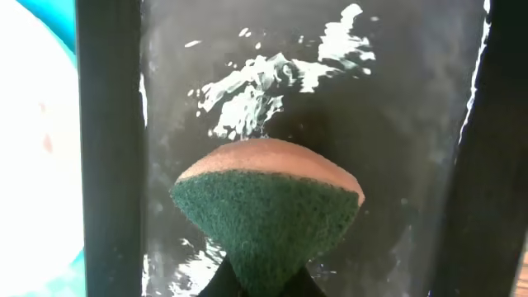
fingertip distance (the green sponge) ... 3 cm
